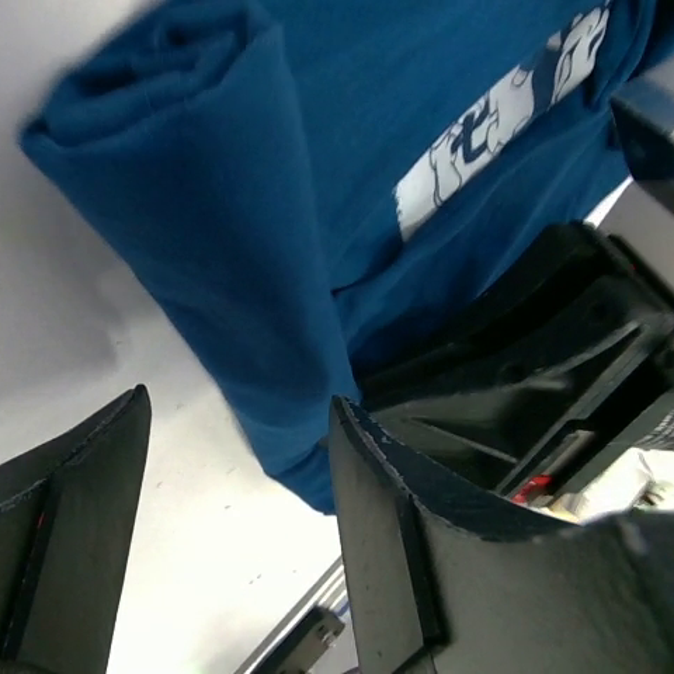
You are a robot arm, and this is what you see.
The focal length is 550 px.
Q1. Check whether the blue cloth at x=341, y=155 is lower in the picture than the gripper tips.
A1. no

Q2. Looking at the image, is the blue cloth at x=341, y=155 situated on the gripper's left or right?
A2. right

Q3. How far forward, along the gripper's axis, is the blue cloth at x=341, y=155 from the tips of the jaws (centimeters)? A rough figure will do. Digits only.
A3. 7

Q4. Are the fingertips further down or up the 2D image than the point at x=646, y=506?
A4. up

